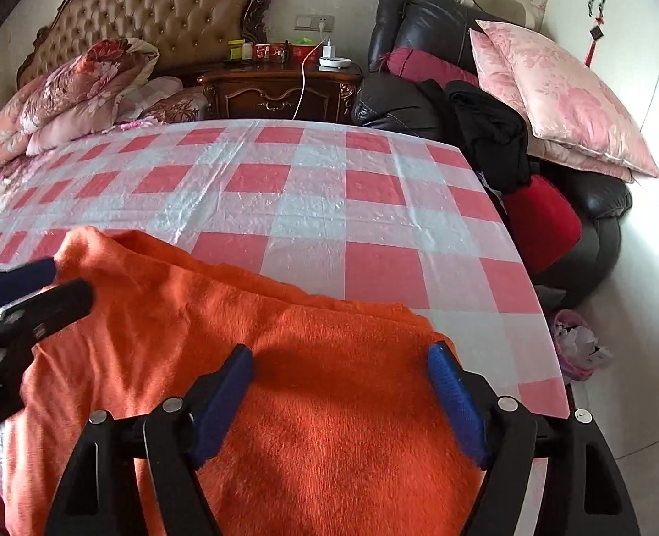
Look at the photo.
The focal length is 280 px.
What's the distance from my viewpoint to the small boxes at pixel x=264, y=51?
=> 92.9 centimetres
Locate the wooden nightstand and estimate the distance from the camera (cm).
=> x=277, y=89, 84.7 centimetres
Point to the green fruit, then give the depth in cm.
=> can't see any green fruit
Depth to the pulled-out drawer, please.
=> no pulled-out drawer in this image
